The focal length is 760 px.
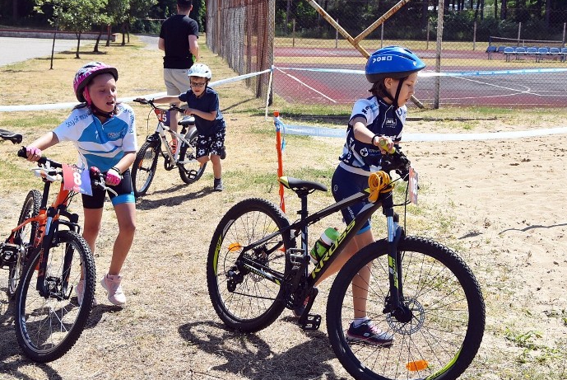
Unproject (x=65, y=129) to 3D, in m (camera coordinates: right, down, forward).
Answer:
(-1.38, -0.38, 4.82)

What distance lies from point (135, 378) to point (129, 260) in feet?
7.19

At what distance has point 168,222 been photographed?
739 cm

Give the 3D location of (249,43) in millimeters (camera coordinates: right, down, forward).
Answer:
(-808, -3512, 18224)

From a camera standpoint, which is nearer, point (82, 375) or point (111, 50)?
point (82, 375)

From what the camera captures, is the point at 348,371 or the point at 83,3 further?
the point at 83,3

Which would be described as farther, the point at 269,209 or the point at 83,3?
the point at 83,3

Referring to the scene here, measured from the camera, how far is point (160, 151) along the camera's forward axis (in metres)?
8.68

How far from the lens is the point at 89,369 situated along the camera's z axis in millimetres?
4314

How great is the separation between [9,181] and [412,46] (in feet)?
76.4

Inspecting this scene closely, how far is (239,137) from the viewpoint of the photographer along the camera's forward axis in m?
12.2

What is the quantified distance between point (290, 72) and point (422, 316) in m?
25.1

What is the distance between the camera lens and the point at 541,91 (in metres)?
23.0

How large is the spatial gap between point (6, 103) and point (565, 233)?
12.6 metres

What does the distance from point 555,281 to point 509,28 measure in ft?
123

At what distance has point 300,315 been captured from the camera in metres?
4.58

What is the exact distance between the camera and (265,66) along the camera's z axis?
16.0 metres

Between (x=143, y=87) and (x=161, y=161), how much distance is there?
10529 millimetres

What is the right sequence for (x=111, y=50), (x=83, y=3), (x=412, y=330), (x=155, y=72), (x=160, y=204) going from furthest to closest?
(x=111, y=50), (x=83, y=3), (x=155, y=72), (x=160, y=204), (x=412, y=330)

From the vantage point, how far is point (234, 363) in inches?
175

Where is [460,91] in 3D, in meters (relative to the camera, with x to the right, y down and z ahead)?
(5.45, -3.04, 23.32)

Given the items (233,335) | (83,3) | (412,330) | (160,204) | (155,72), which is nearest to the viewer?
(412,330)

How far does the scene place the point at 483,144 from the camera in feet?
39.0
